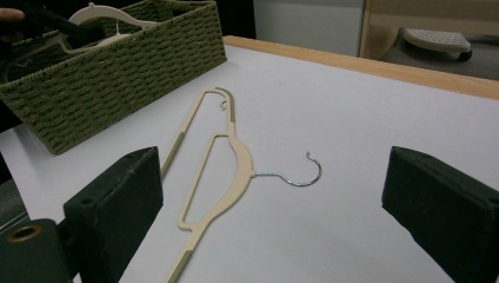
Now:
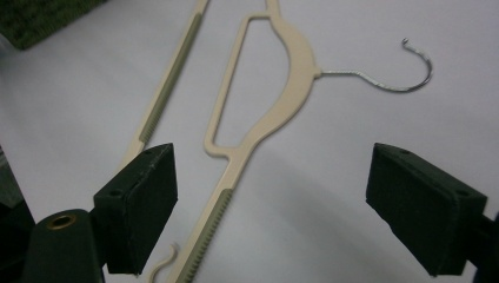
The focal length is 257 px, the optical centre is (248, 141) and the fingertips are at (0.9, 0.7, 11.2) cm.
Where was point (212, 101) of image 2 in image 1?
[185, 193]
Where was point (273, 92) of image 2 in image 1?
[225, 186]
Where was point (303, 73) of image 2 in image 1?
[244, 174]
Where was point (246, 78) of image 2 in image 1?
[209, 177]
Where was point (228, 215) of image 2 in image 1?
[189, 267]
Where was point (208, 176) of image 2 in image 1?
[177, 243]
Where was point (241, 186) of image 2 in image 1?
[198, 249]
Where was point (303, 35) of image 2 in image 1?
[247, 148]
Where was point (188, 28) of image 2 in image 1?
[174, 142]
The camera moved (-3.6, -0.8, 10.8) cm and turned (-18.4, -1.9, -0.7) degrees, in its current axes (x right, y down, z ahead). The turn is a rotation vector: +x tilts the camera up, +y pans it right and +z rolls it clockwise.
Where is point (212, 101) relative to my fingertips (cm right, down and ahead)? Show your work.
In image 1: (185, 193)
Lens distortion: small
Without the rotation = (185, 193) rotated by (18.4, 1.9, 0.7) degrees = (195, 109)
Shift in x = 195 - 212 = -17 px
Pixels from centre = 195 - 248 = -53 px
Depth = (focal length * move right - pixels from centre * move ahead) / shift = (257 * (-3.6) - (-53) * 10.8) / (-17) = (-925.2 - (-572.4)) / (-17) = -352.8 / (-17) = 20.8 cm
Right of the camera = (x - centre x) * depth / focal length = (212 - 248) * 20.8 / 257 = -2.9 cm
Down from the camera = (y - centre y) * depth / focal length = (101 - 141) * 20.8 / 257 = -3.2 cm
From the fingertips = (right, down, depth) - fingertips = (-2.9, -3.2, 20.8) - (0.9, 0.7, 11.2) = (-3.8, -3.9, 9.6) cm
Would the fingertips close on that exact spot? no
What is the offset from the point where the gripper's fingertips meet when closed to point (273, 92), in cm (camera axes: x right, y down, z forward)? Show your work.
In image 1: (225, 186)
Lens distortion: small
Without the rotation = (225, 186) rotated by (18.4, 1.9, 0.7) degrees = (234, 102)
Shift in x = 234 - 273 = -39 px
Pixels from centre = 234 - 248 = -14 px
Depth = (focal length * move right - pixels from centre * move ahead) / shift = (257 * (-3.6) - (-14) * 10.8) / (-39) = (-925.2 - (-151.2)) / (-39) = -774 / (-39) = 19.8 cm
Right of the camera = (x - centre x) * depth / focal length = (273 - 248) * 19.8 / 257 = 1.9 cm
Down from the camera = (y - centre y) * depth / focal length = (92 - 141) * 19.8 / 257 = -3.8 cm
From the fingertips = (right, down, depth) - fingertips = (1.9, -3.8, 19.8) - (0.9, 0.7, 11.2) = (1.0, -4.5, 8.6) cm
Would the fingertips close on that exact spot? no
